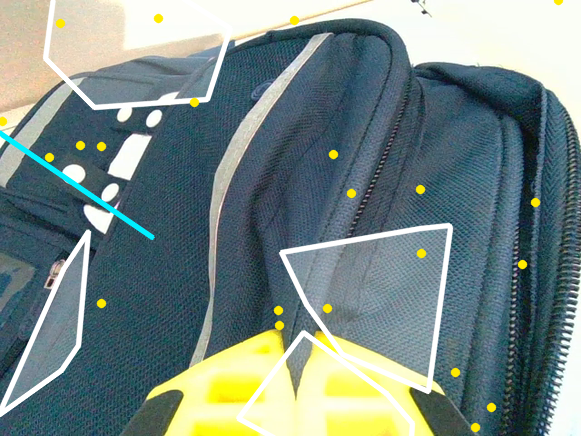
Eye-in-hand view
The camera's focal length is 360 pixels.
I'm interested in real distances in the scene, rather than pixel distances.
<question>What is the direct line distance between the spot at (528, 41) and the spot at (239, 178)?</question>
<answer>~23.6 inches.</answer>
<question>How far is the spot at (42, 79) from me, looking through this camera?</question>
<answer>~15.2 inches.</answer>
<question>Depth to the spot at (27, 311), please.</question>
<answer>~9.9 inches.</answer>
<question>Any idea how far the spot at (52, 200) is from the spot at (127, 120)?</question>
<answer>~3.6 inches.</answer>
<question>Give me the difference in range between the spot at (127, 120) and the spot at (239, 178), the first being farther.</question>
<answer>~7.4 inches.</answer>
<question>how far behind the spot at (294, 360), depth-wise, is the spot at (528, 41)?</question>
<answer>~17.8 inches.</answer>
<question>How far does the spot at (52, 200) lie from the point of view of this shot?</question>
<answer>~11.1 inches.</answer>
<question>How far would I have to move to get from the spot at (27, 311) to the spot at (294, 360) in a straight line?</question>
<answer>~10.3 inches.</answer>
